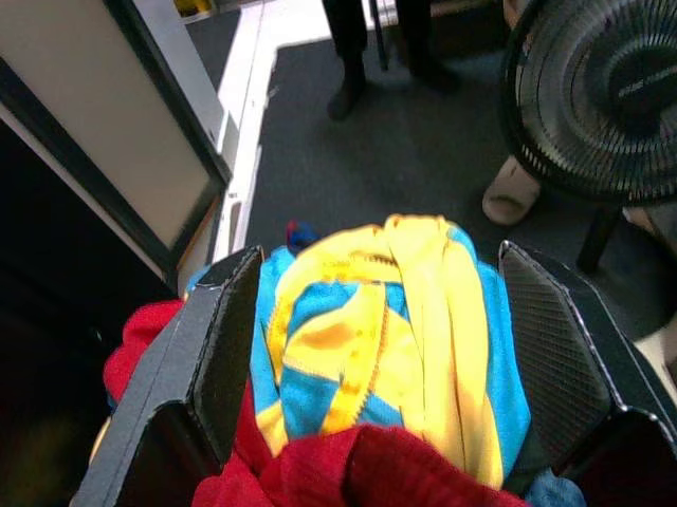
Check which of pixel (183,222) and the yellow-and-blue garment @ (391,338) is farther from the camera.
Pixel (183,222).
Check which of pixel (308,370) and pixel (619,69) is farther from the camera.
Pixel (619,69).
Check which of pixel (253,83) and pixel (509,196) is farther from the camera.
Pixel (253,83).
